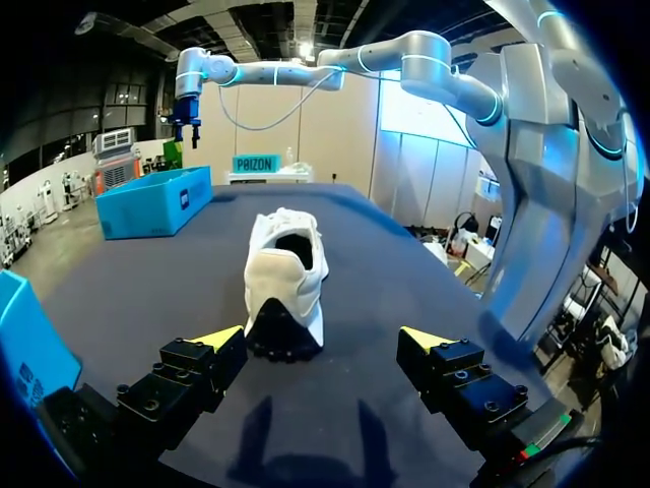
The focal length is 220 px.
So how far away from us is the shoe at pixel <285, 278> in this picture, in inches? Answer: 7.1 inches.
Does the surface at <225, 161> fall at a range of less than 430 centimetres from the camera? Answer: Yes.
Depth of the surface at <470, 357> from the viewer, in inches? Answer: 2.4 inches.
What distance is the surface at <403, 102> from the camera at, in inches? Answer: 60.8 inches.
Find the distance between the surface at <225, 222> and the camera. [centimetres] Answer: 55.7 centimetres.
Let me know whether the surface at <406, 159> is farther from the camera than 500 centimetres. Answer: No.
